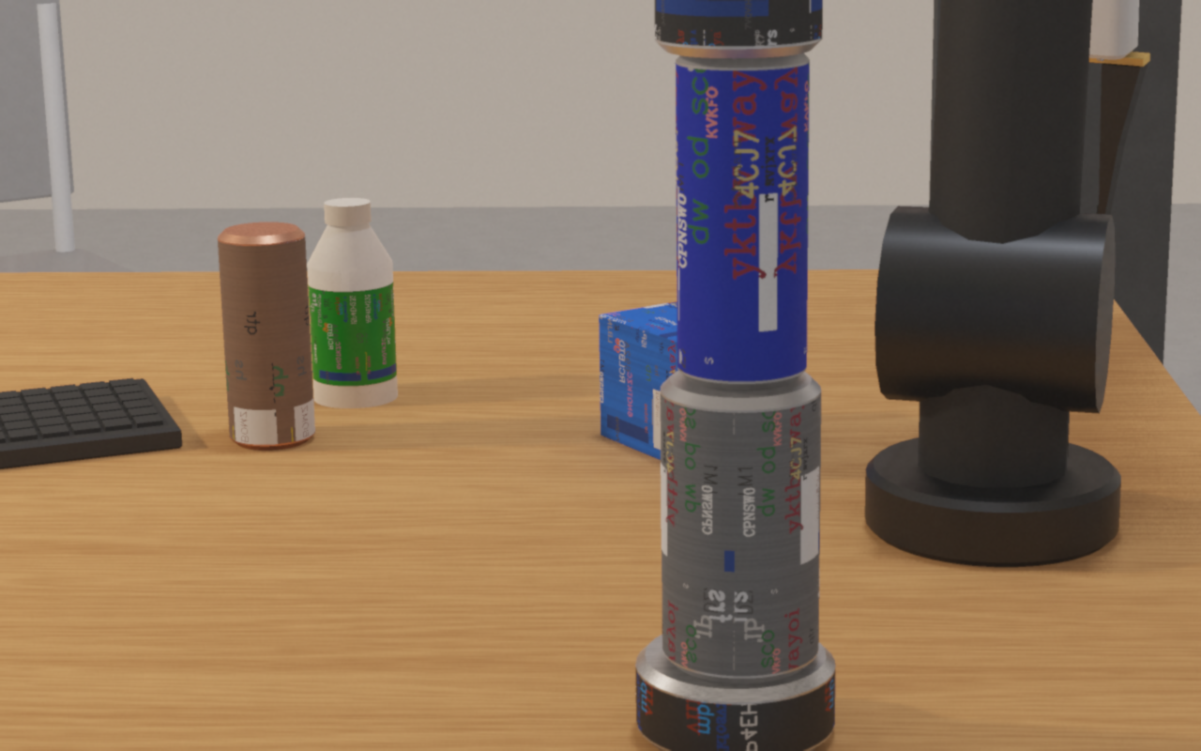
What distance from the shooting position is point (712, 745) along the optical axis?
2.999 ft

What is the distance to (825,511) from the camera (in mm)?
1239

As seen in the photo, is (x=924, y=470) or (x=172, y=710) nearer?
(x=172, y=710)

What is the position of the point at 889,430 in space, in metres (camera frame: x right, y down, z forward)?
(0.180, 0.034, 1.389)

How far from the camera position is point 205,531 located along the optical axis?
122.1 cm

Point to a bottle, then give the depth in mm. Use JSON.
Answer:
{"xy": [352, 311], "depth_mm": 1440}

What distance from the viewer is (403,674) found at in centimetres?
102.1

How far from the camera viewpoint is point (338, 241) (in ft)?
4.722

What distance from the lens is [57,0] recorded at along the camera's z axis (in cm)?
319.9

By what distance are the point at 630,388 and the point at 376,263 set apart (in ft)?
0.672

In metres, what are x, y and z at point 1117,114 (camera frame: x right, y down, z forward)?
(0.359, -0.182, 1.546)

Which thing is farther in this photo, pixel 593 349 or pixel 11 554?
pixel 593 349

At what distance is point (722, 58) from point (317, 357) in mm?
652

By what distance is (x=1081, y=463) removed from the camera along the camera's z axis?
3.939 ft

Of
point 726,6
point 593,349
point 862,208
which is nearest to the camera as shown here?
point 726,6

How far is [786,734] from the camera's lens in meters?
0.916

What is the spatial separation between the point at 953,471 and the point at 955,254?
0.116m

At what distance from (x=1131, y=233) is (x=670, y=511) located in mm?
1976
